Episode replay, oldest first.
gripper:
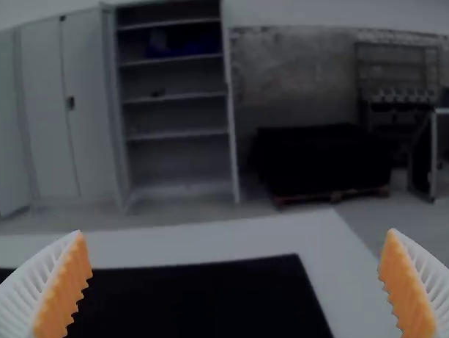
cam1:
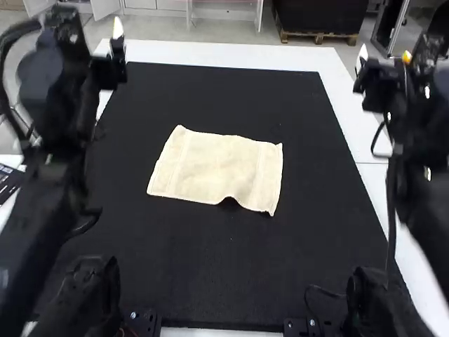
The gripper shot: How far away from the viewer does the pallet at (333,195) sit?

3.23 meters.

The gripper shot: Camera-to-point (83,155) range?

3.46 meters.

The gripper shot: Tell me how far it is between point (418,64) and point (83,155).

3.47 meters.

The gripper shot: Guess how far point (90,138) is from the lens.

3.42 meters.

